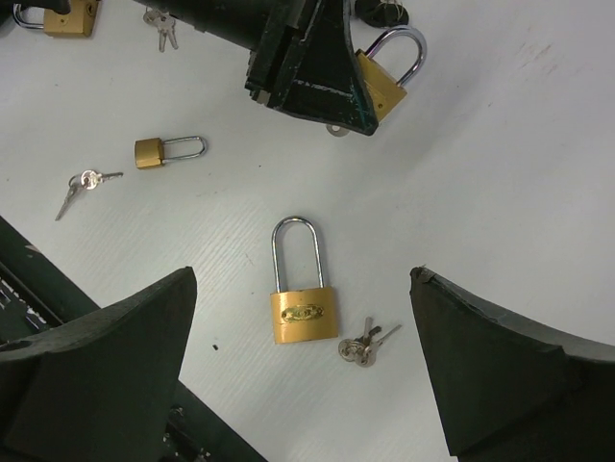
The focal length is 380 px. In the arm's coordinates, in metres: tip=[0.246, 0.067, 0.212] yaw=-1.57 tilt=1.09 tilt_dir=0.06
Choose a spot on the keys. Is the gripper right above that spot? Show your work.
Keys: at (363, 346)
Where the gripper would land: (327, 292)
Offset right in the picture ~ 0.031 m
Offset up in the picture ~ -0.047 m
Picture right, in the arm's axes = (cos(yaw), sin(yaw)) = (cos(-1.57), sin(-1.57)) = (0.001, -1.000)
Picture up, in the arm's axes = (-sin(yaw), cos(yaw)) = (1.000, 0.001)
Move = offset right * picture right + offset up * picture up = 0.031 * (0.001, -1.000) + (-0.047) * (1.000, 0.001) = (-0.047, -0.031) m
Target = tip + move = (0.246, 0.067) + (-0.047, -0.031) = (0.199, 0.036) m
Length of the move = sqrt((-0.047)**2 + (-0.031)**2) = 0.056 m
Lined up (within 0.02 m)? 0.056 >= 0.02, so no
